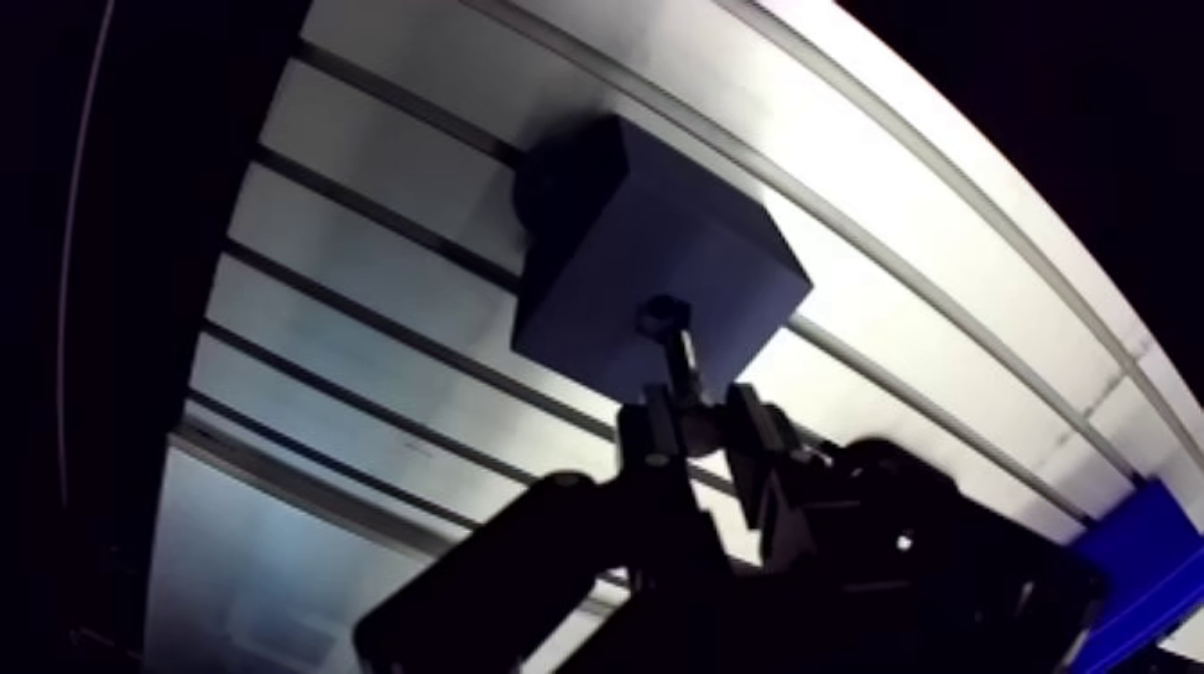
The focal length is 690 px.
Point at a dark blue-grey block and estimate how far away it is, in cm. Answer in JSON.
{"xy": [610, 242], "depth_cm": 21.1}
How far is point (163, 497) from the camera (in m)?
0.361
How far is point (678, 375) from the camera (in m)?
0.195
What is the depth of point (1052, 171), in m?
0.262
